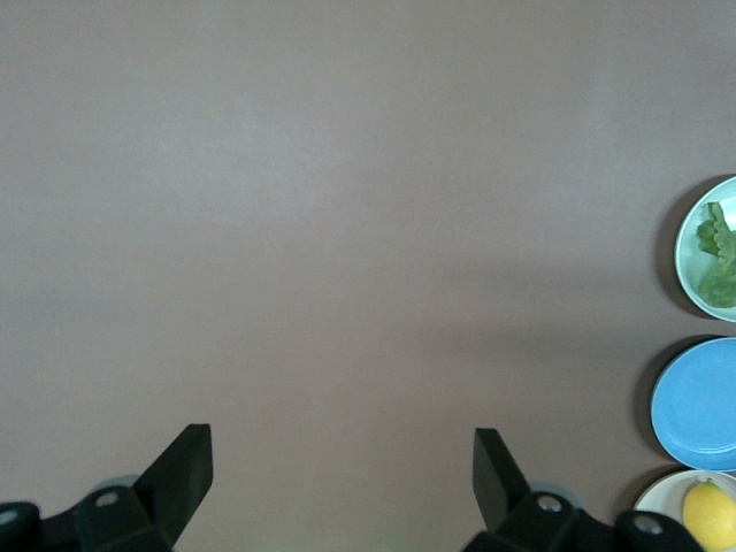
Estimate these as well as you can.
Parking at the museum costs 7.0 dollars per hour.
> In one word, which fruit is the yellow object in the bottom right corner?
Lemon
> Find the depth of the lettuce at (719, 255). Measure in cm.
Approximately 59.4 cm
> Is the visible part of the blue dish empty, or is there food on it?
It looks empty
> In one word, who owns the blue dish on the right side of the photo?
Unknown
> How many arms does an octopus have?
Eight arms
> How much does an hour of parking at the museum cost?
An hour of parking at the museum costs 7.0 dollars.
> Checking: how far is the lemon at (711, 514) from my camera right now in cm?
Approximately 63.3 cm
